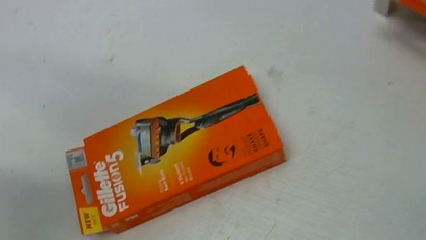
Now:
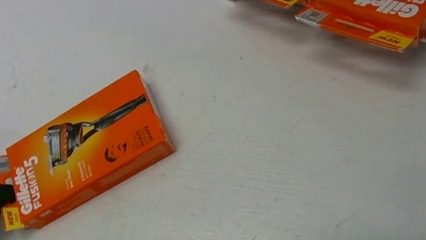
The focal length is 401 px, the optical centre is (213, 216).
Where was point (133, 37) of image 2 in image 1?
[258, 32]
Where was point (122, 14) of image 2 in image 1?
[248, 4]
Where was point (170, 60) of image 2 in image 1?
[302, 69]
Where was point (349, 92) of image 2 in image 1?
out of view
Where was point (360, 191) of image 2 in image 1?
out of view
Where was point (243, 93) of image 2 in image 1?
[388, 126]
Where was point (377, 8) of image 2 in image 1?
out of view
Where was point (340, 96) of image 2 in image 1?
out of view
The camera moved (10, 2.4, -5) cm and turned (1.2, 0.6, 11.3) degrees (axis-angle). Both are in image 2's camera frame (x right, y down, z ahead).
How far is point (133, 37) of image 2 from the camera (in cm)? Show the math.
Match in image 1: (258, 32)
Lens distortion: small
Without the rotation = (258, 32) rotated by (-1.2, -0.6, -11.3) degrees = (218, 37)
Parallax in x = 218 - 133 = 85 px
Pixels from centre = 218 - 213 = 5 px
Depth = (focal length * move right - pixels from centre * move ahead) / parallax = (401 * 10 - 5 * (-5)) / 85 = (4010 - (-25)) / 85 = 4035 / 85 = 47.5 cm
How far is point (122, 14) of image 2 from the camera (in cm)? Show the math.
Match in image 1: (248, 4)
Lens distortion: small
Without the rotation = (248, 4) rotated by (-1.2, -0.6, -11.3) degrees = (203, 12)
Parallax in x = 203 - 122 = 81 px
Pixels from centre = 203 - 213 = -10 px
Depth = (focal length * move right - pixels from centre * move ahead) / parallax = (401 * 10 - (-10) * (-5)) / 81 = (4010 - 50) / 81 = 3960 / 81 = 48.9 cm
